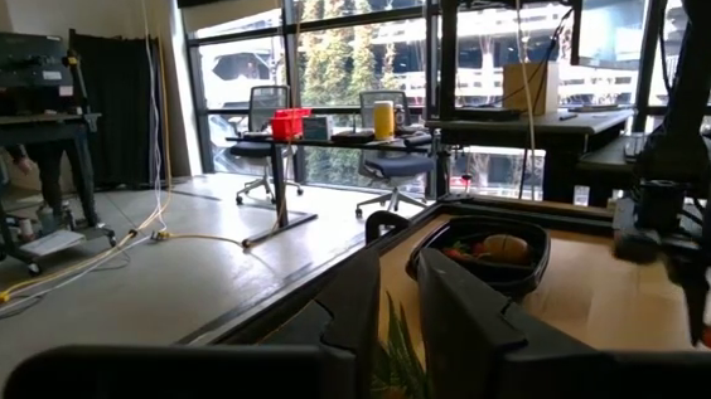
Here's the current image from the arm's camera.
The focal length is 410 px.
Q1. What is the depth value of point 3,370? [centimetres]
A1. Roughly 162.9 centimetres from the viewpoint.

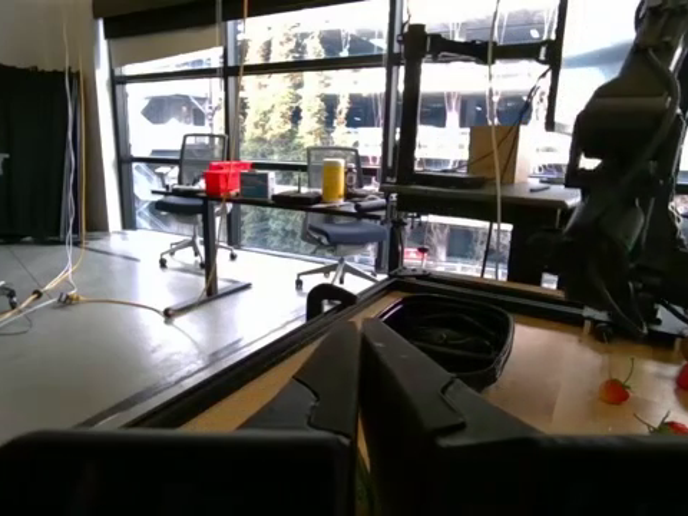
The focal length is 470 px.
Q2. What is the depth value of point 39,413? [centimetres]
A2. Roughly 169.2 centimetres from the viewpoint.

